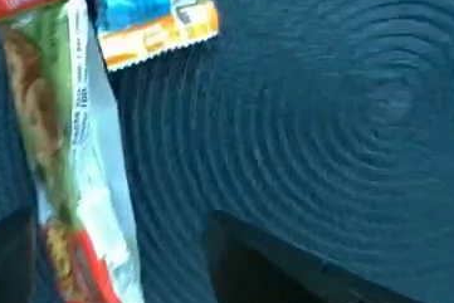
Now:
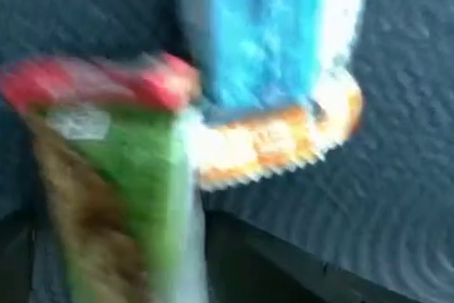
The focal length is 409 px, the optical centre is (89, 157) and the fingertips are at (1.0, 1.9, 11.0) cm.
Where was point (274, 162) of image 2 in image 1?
[156, 48]
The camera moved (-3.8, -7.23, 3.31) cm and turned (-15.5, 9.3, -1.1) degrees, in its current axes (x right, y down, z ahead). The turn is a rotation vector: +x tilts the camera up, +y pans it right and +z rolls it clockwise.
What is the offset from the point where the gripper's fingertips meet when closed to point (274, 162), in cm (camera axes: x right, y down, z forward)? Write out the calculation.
Match in image 1: (156, 48)
Lens distortion: small
With the camera's turn undone = (156, 48) rotated by (15.5, -9.3, 1.1) degrees = (96, -80)
Disparity in y = -80 - 162 = -242 px
Pixels from centre = -80 - 157 = -237 px
Depth = (focal length * move down - pixels from centre * move ahead) / disparity = (409 * (-7.23) - (-237) * 3.31) / (-242) = (-2957.07 - (-784.47)) / (-242) = -2172.6 / (-242) = 9.0 cm
Right of the camera = (x - centre x) * depth / focal length = (274 - 89) * 9.0 / 409 = 4.1 cm
Down from the camera = (y - centre y) * depth / focal length = (162 - 157) * 9.0 / 409 = 0.1 cm
Offset = (right, down, depth) - fingertips = (4.1, 0.1, 9.0) - (1.0, 1.9, 11.0) = (3.1, -1.8, -2.0) cm
Is that point where the fingertips would close? no
